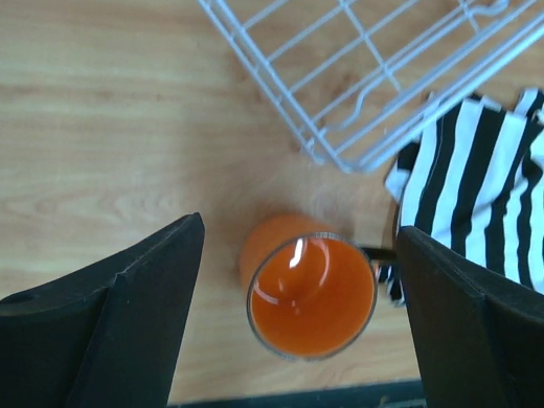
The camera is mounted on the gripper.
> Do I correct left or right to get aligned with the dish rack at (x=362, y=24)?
right
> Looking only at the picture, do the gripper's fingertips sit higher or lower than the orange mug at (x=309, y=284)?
Higher.
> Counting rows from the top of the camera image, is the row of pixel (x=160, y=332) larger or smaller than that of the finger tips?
Larger.
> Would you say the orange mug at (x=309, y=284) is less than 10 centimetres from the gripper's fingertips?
Nope.
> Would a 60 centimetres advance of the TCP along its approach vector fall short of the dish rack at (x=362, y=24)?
Nope.
